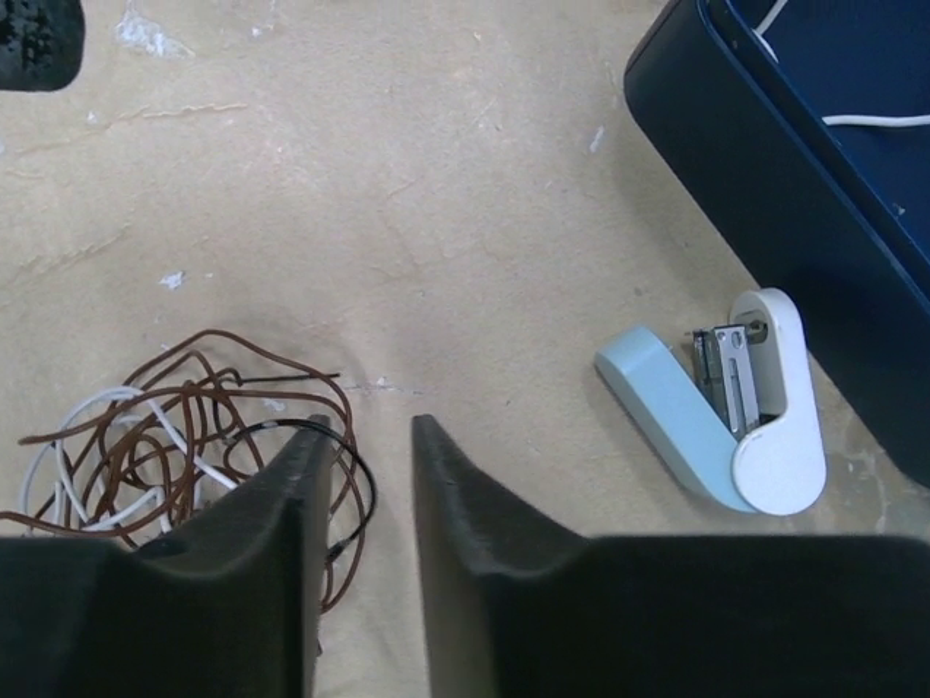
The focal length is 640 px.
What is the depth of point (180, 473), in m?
0.212
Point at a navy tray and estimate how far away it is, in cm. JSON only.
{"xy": [844, 205], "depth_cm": 15.8}
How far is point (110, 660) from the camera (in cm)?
3.7
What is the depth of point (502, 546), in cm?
7.3
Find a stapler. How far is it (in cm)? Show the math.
Position in the image: (727, 422)
Edges: (695, 332), (751, 511)
Apparent size = sqrt((751 - 695)**2 + (511 - 332)**2) = 188 px
Physical size ~ 5.5 cm
Depth = focal length * physical size / apparent size = 640 * 5.5 / 188 = 18.7 cm
